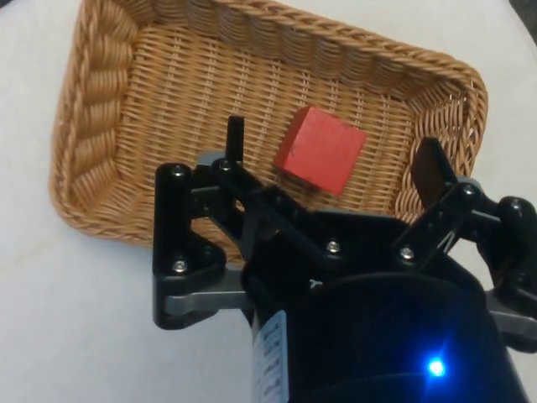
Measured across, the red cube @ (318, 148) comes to 5.8 centimetres.
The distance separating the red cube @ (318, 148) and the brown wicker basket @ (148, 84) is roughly 14.4 centimetres.
